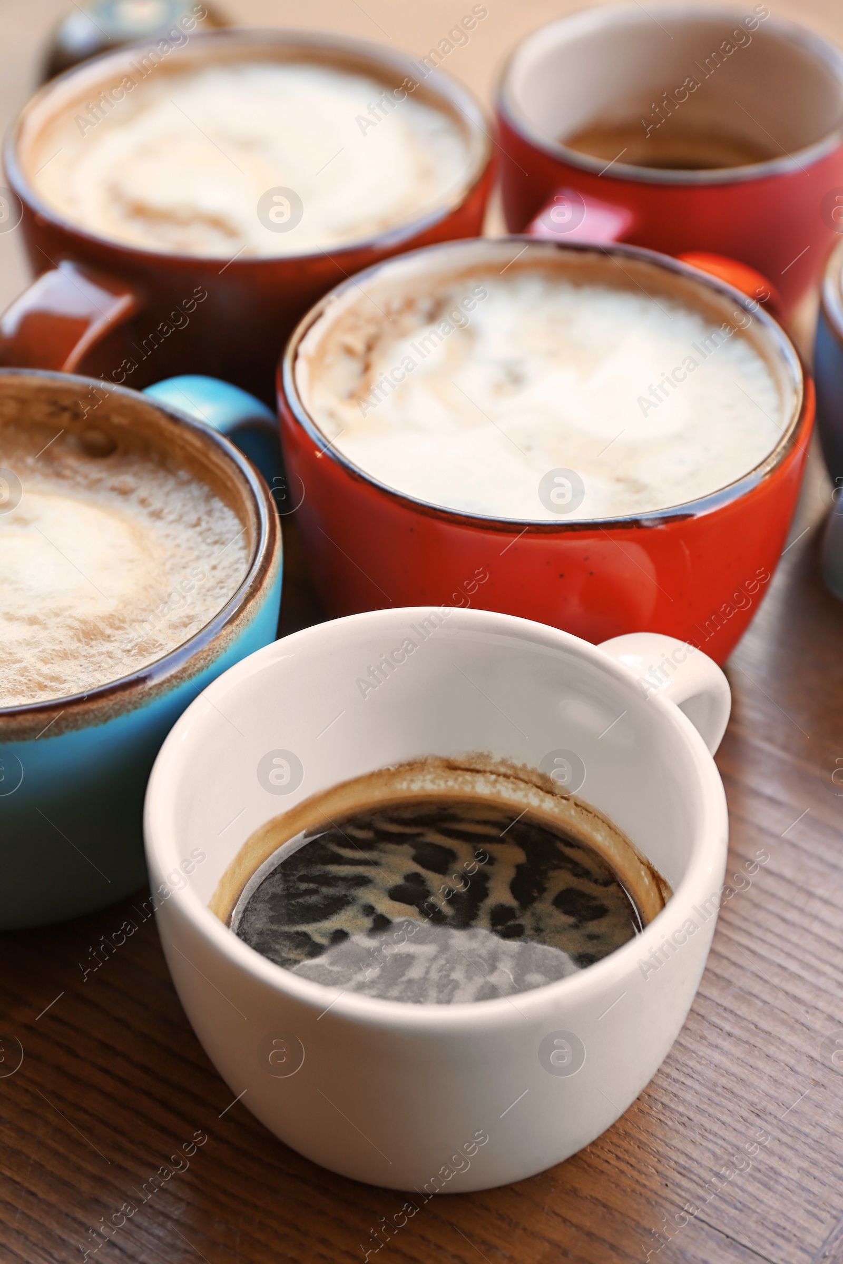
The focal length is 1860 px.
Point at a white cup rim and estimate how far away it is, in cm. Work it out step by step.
Pixel: (432, 1011)
Opposite edges: (149, 850), (721, 850)
Size in the image = 721 - 149 = 572 px
Physical size ~ 7.8 cm
Depth = focal length * physical size / size in the image = 1860 * 7.8 / 572 = 25.4 cm
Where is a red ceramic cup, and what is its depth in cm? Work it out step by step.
Pixel: (552, 556)
Opposite edges: (302, 503), (791, 507)
Size in the image = sqrt((791 - 302)**2 + (507 - 503)**2) = 489 px
Physical size ~ 8.3 cm
Depth = focal length * physical size / size in the image = 1860 * 8.3 / 489 = 31.6 cm
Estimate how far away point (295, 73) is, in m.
0.44
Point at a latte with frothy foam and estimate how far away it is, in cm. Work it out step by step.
Pixel: (252, 159)
Opposite edges: (32, 175), (468, 148)
Size in the image = sqrt((468 - 32)**2 + (175 - 148)**2) = 437 px
Physical size ~ 9.7 cm
Depth = focal length * physical size / size in the image = 1860 * 9.7 / 437 = 41.3 cm
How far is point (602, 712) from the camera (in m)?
0.29
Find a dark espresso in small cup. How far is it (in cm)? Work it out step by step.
Pixel: (444, 886)
Opposite edges: (216, 898), (664, 882)
Size in the image = sqrt((664 - 216)**2 + (898 - 882)**2) = 448 px
Physical size ~ 7.0 cm
Depth = focal length * physical size / size in the image = 1860 * 7.0 / 448 = 29.1 cm
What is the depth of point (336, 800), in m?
0.31
